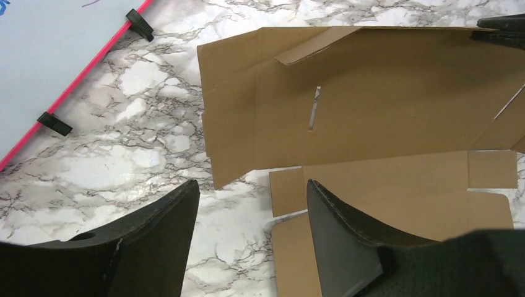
Looking at the image, how far left or right of the fingertips is the whiteboard at (57, 32)? Use cm. Left 20.5 centimetres
Is the fingertip distance to the slit at (317, 89) shorter than 11 centimetres? Reply YES or NO. NO
Is the paper box at (381, 106) beyond where the jaws end up after a 10 centimetres advance along their pointing direction? Reply YES or NO. YES
In the approach direction, what's the distance between the fingertips and the black clip at (48, 120)? Use cm. ~12.9 centimetres
